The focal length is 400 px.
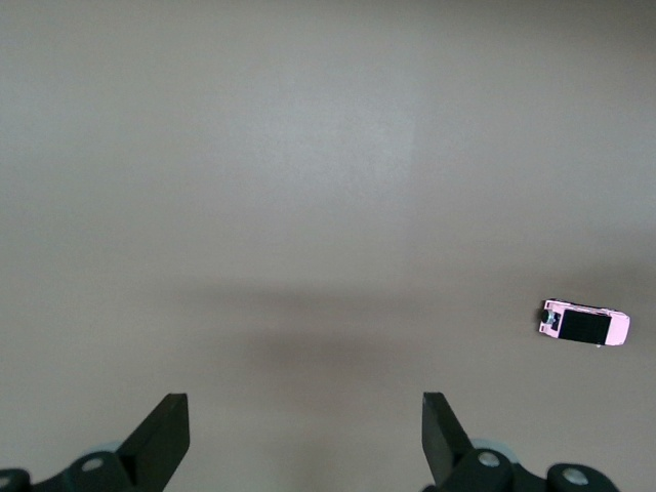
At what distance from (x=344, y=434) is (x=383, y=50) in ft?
1.861

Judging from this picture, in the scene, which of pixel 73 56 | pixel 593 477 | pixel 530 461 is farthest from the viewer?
pixel 530 461

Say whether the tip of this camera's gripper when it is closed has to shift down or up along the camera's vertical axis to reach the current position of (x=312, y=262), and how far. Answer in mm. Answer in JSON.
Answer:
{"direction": "up", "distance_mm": 44}

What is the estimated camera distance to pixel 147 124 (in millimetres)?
557

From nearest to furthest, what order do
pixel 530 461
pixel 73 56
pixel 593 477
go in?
pixel 593 477
pixel 73 56
pixel 530 461

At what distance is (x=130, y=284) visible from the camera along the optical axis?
1.915 feet

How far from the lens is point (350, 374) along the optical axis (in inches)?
23.68

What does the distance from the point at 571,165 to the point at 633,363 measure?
0.320 meters

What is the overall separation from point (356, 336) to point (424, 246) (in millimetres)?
168

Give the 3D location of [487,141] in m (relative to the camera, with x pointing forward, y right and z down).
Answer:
(0.563, 0.222, -0.154)

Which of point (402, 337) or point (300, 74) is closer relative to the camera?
point (300, 74)

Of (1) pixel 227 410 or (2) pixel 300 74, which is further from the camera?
(1) pixel 227 410

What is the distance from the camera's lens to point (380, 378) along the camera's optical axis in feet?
1.977

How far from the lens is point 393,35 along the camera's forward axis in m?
0.545

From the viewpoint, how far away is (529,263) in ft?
1.917

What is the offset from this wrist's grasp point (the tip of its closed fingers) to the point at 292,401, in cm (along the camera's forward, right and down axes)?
(44.2, -4.9, 16.8)

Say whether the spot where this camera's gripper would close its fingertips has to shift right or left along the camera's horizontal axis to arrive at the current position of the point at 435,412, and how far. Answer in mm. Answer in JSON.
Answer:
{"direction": "right", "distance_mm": 46}

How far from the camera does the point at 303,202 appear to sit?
22.48 inches

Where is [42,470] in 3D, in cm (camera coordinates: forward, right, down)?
(61.5, -45.0, 34.4)

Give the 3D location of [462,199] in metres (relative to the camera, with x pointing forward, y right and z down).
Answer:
(0.572, 0.190, -0.074)

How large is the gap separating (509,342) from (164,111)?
0.607m

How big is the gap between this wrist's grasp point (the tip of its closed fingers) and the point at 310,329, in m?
0.433

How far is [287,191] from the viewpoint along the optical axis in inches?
22.41

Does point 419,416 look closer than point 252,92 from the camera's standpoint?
No

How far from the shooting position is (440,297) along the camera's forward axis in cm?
58.9

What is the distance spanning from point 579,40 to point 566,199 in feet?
0.719

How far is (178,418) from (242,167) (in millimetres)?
463
